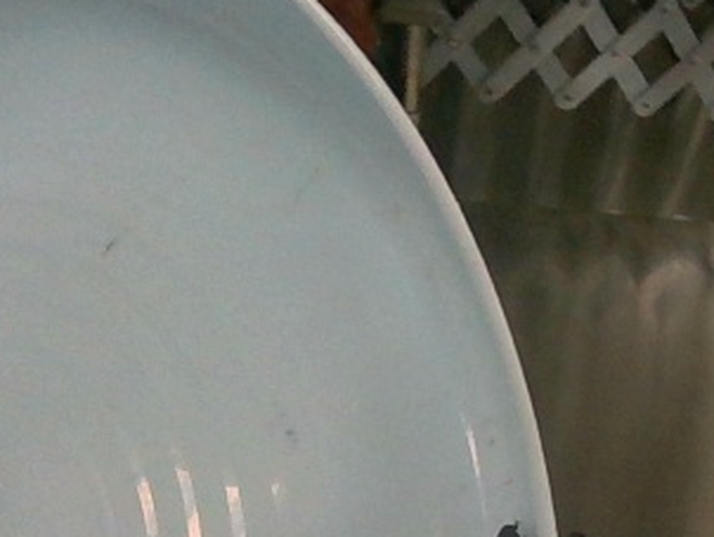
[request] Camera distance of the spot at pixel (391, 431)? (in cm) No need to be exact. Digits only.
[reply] 10
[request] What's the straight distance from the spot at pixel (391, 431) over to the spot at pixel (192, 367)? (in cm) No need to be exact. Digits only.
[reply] 3
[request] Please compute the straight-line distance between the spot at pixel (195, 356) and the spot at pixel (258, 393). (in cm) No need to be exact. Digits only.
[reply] 1
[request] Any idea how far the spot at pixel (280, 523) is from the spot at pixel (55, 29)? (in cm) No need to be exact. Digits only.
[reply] 7
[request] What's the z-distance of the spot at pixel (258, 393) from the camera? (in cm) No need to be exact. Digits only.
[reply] 12
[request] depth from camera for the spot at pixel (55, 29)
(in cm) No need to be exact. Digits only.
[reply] 13
